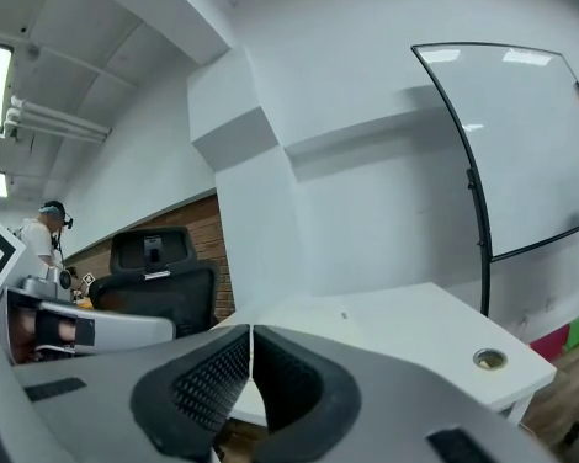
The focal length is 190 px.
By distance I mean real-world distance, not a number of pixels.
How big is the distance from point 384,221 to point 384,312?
488 mm

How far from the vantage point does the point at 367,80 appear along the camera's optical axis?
2.461 feet

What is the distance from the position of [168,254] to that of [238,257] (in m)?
0.378

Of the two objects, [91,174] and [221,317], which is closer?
[221,317]

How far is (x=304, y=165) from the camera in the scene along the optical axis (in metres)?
0.990

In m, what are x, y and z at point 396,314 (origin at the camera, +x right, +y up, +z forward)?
(0.320, -0.241, 0.505)

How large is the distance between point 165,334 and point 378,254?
953mm

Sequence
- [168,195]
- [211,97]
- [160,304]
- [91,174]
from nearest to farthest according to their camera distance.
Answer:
[160,304] < [211,97] < [168,195] < [91,174]

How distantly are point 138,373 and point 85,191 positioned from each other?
10.687ft

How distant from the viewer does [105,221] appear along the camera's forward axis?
1427mm

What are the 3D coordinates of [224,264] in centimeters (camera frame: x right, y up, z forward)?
(-42.0, -21.8, 115.9)

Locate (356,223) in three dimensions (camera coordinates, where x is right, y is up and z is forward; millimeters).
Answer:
(336, 39, 928)

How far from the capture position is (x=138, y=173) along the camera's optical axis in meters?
1.246

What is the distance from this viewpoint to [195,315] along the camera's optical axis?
2.298ft

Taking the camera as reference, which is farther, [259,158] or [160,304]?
[259,158]

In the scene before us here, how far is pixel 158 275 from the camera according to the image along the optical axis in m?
0.532

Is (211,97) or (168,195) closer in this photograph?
(211,97)

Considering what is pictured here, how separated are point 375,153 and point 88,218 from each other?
10.323 feet

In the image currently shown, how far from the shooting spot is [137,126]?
1.282m

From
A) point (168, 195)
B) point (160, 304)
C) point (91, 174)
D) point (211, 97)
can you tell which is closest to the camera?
point (160, 304)

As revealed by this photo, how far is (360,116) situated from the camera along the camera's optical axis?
768 mm

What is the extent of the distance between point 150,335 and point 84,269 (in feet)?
11.583

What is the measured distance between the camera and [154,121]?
120.3 cm
